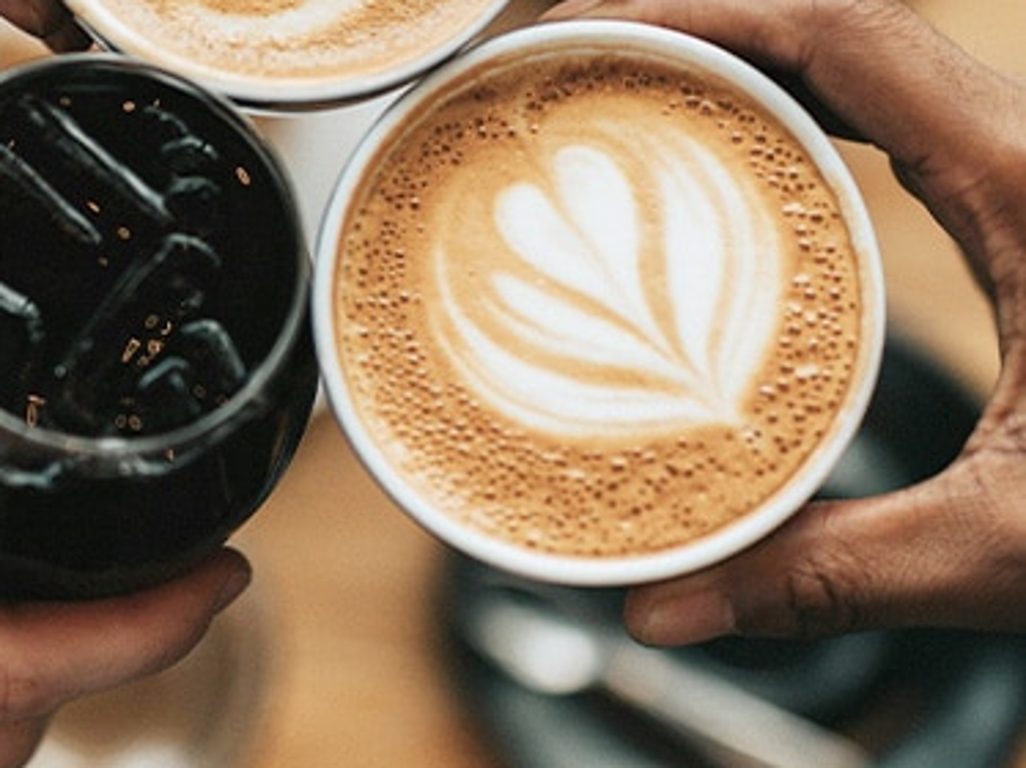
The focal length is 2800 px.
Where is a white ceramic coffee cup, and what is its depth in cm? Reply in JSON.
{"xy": [555, 259], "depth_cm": 51.4}
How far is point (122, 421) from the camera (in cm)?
47.2
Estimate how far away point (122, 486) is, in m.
0.466
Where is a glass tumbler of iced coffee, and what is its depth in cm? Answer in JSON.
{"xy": [61, 330], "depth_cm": 47.6}
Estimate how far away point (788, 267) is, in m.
0.516
